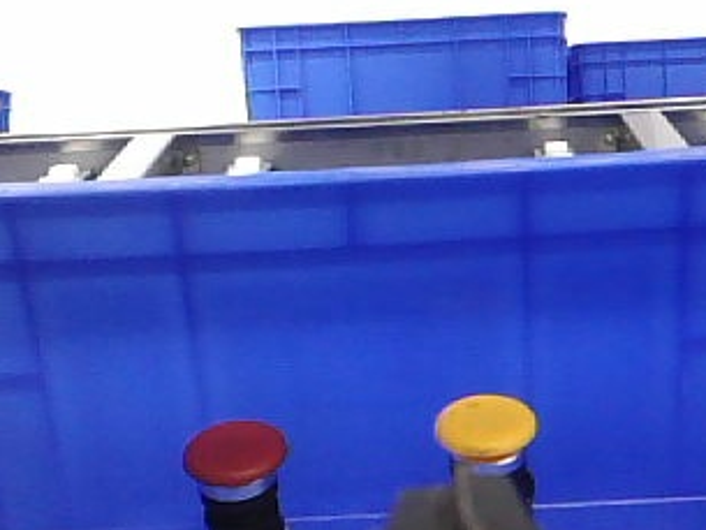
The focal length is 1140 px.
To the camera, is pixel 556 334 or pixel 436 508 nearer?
pixel 436 508

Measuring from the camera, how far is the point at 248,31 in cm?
151.8

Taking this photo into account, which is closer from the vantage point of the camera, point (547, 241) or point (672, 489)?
point (547, 241)

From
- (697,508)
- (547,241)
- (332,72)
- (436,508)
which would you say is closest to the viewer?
(436,508)

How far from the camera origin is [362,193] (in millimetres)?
454

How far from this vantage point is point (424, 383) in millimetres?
484

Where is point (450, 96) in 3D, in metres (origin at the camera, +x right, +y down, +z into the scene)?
(0.130, -0.226, 1.517)

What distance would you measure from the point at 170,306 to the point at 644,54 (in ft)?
4.978

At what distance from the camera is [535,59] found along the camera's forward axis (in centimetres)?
150.4

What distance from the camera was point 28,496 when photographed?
20.06 inches

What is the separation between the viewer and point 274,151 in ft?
3.764

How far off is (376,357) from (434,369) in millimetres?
25

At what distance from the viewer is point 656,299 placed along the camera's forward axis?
467 millimetres

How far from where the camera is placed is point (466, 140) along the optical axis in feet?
3.742

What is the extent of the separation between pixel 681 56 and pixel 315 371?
4.958ft

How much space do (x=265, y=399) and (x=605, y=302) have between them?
150 mm

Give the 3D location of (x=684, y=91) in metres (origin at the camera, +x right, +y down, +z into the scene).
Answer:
(0.542, -0.285, 1.836)

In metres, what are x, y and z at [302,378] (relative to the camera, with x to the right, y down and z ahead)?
(-0.021, 0.048, 0.485)

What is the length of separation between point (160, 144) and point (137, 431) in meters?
0.654

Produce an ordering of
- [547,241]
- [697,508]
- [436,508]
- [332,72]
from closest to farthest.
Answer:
[436,508], [547,241], [697,508], [332,72]

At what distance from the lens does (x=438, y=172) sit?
1.485ft

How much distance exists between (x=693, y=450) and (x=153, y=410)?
0.234 metres
